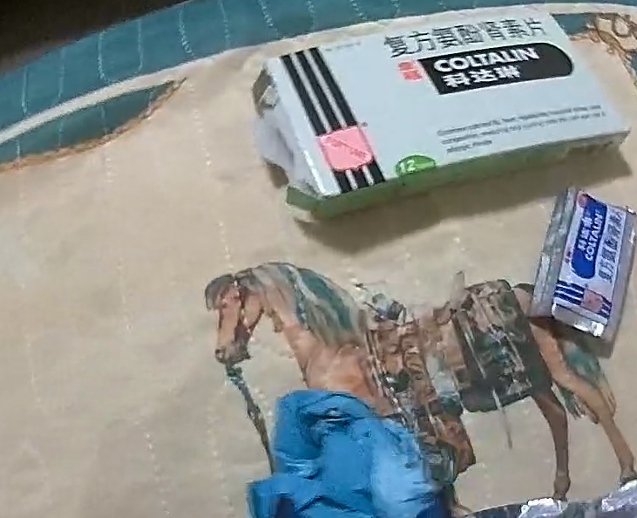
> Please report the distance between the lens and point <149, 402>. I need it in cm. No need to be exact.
Its depth is about 16 cm.
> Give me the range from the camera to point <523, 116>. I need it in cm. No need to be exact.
Close to 18 cm.
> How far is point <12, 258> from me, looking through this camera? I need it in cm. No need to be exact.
Maybe 18 cm.
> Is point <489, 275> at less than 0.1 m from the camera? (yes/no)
No
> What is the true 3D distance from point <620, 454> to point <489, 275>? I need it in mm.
I get 73 mm.
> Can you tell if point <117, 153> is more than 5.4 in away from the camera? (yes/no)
Yes
